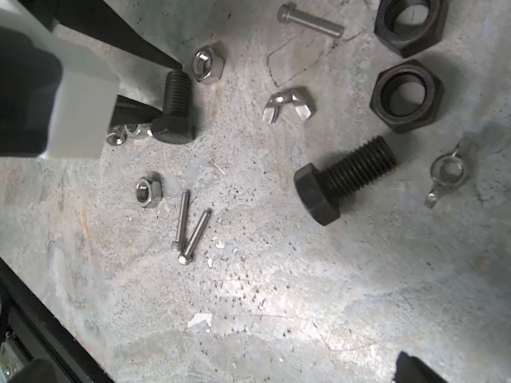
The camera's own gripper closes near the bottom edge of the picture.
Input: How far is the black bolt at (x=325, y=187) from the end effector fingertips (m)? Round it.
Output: 0.09
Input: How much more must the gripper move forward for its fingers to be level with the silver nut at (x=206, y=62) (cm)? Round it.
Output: 16
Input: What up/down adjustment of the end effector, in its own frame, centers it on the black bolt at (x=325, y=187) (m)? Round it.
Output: 0.02 up
